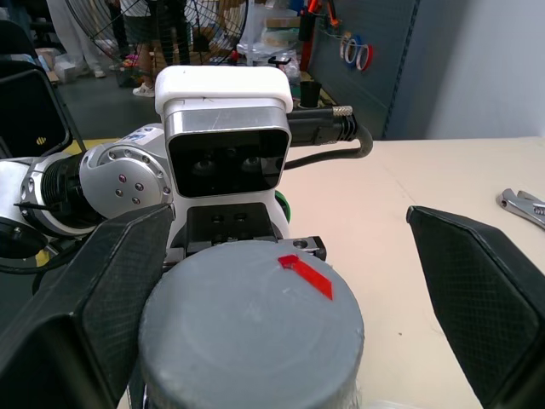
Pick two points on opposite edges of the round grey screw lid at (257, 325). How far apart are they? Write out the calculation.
True size: about 4.8 cm
Edges: (140, 325), (363, 325)
Size in the image = 363 - 140 = 223 px
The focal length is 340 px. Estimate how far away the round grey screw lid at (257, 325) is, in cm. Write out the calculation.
Depth = focal length * true size / size in the image = 340 * 4.8 / 223 = 7.3 cm
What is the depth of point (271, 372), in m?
0.06
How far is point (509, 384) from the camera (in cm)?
6.1
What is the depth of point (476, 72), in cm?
90.3
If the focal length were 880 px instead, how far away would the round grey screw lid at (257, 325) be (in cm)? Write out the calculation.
Depth = focal length * true size / size in the image = 880 * 4.8 / 223 = 18.9 cm
